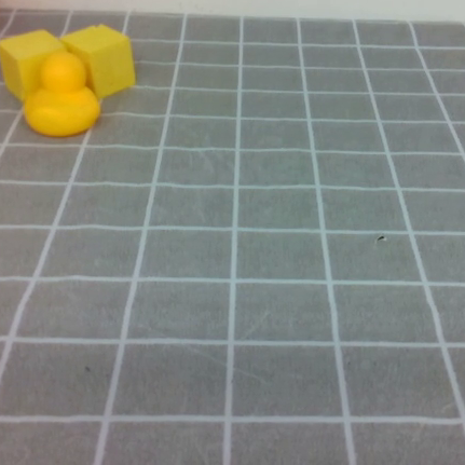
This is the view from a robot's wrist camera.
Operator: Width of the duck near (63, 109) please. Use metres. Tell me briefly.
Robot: To grasp the duck near (63, 109), the gripper must open about 0.040m.
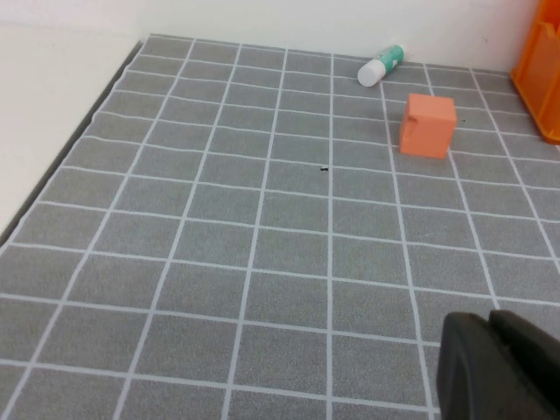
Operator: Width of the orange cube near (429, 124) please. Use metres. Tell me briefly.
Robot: To grasp the orange cube near (429, 124), the gripper must open about 0.038m.
